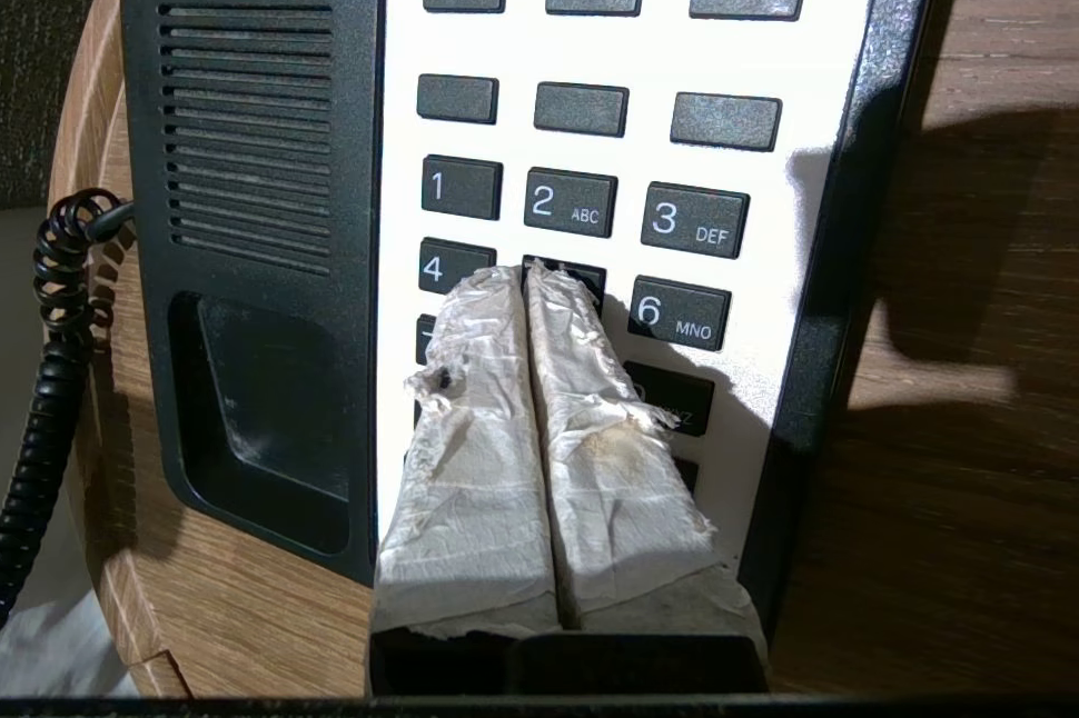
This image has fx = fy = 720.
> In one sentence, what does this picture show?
A gripper with two fingers wrapped in worn white tape is held over the keypad of a black and white desk phone on a wooden surface.
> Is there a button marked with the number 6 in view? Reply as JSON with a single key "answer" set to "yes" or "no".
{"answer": "yes"}
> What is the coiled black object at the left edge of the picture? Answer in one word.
Cord
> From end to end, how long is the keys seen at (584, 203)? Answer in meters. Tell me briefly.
Around 0.015 meters long.
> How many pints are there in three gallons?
There are 24 pints in three gallons.
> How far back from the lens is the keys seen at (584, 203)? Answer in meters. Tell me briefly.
Roughly 0.116 meters.
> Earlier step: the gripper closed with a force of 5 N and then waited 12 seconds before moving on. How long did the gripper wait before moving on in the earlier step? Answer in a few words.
12 seconds
